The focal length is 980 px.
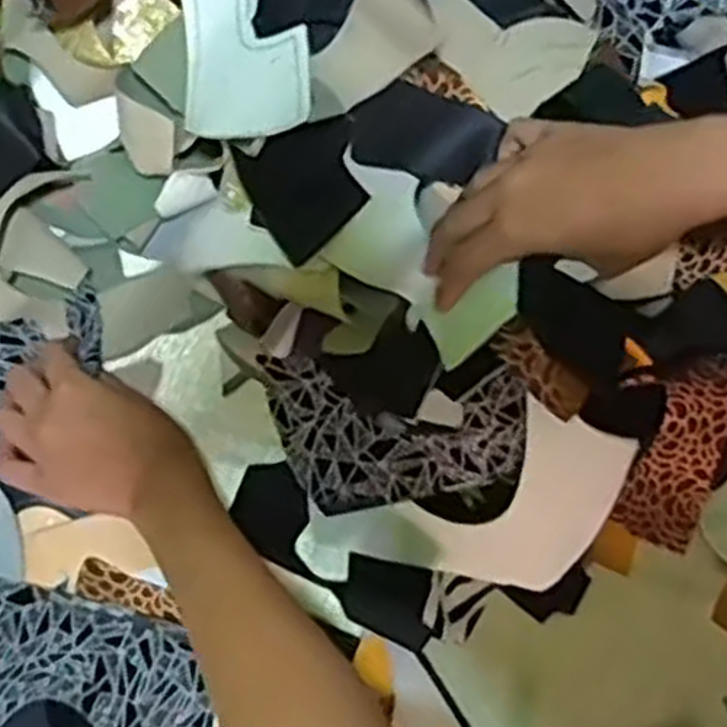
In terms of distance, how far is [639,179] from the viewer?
43.3 centimetres

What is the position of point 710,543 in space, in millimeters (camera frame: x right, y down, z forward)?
(212, 109, 611)

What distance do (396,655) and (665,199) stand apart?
0.313 metres

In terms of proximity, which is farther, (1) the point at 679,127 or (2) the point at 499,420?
(2) the point at 499,420

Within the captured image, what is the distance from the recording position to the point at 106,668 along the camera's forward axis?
1.889 feet

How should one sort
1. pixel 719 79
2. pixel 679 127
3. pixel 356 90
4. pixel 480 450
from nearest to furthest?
pixel 679 127 → pixel 356 90 → pixel 480 450 → pixel 719 79

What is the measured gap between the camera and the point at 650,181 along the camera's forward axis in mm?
431

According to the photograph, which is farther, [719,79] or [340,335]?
[719,79]

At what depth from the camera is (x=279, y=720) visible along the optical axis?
383 millimetres

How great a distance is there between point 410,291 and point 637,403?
0.160 metres

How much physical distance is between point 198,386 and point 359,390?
0.131 m

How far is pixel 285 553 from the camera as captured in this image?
60.8cm

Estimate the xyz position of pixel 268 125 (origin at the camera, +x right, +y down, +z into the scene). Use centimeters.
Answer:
(-4.9, -12.3, 50.0)

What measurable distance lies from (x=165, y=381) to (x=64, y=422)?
9.8 centimetres

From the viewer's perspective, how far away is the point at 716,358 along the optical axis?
0.587 meters

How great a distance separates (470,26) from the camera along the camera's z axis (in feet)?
1.762

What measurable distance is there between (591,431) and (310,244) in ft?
0.588

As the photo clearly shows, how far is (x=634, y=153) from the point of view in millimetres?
434

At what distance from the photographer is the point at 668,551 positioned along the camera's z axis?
0.613m

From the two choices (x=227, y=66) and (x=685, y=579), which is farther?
(x=685, y=579)

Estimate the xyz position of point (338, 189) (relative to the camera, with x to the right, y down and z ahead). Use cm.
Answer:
(-1.4, -9.6, 53.7)

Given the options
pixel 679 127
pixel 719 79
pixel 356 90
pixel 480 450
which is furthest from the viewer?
pixel 719 79

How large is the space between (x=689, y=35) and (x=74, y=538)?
0.517m
